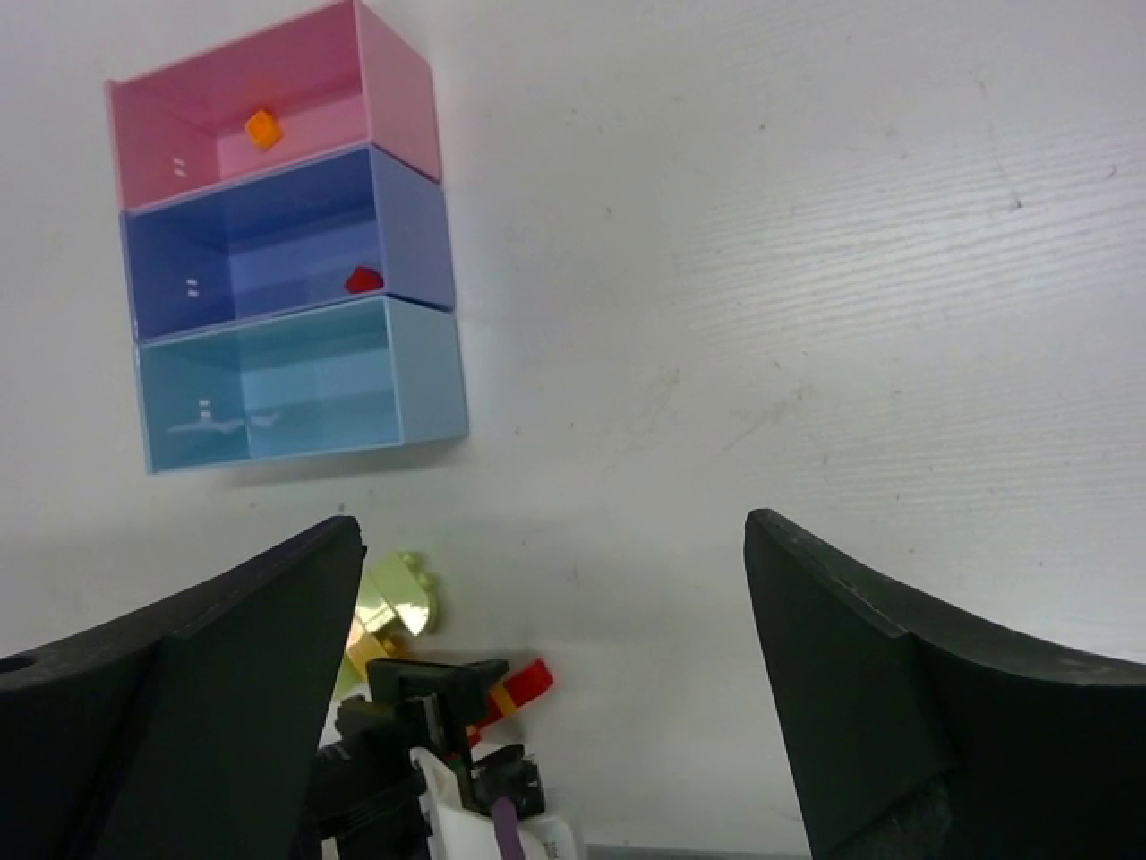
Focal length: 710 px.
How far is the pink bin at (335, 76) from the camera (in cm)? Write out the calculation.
Physical span ≈ 18.0 cm
Opposite edges: (111, 116), (432, 86)
Span in the image = √((432 - 111)² + (116 - 86)²) = 322 px
Depth = focal length · physical span / span in the image = 710 · 18.0 / 322 = 39.7 cm
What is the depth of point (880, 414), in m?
0.34
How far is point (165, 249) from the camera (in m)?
0.41
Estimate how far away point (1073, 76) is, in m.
0.31
